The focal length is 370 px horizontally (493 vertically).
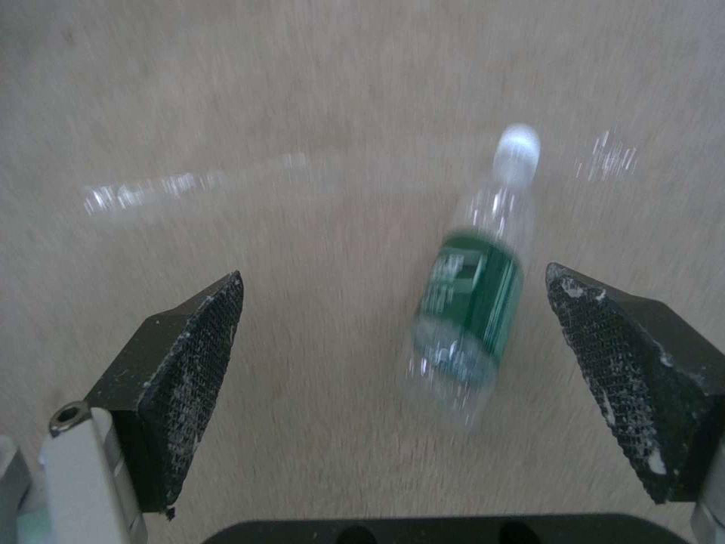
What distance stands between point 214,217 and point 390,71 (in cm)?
18.0

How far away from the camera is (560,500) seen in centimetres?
20.5

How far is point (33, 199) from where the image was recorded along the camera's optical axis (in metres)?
0.34

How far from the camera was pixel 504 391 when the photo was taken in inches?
9.01

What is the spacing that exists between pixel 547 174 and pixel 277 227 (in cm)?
20.7

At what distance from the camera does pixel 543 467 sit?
0.21 meters

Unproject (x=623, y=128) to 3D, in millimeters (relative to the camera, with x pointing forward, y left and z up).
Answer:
(279, -198, 84)

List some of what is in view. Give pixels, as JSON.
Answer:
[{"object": "clear plastic bottle", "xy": [473, 302]}]

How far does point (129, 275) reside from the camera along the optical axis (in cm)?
29.7

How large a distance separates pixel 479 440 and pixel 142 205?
0.30 meters

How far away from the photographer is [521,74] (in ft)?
1.02

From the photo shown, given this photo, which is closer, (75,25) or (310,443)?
(310,443)

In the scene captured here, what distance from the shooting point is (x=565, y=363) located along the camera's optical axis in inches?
9.00

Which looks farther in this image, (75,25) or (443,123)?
(75,25)

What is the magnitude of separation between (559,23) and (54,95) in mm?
501

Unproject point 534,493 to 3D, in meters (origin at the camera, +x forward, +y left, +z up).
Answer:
(0.208, -0.096, -0.092)

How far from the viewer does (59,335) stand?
11.23 inches
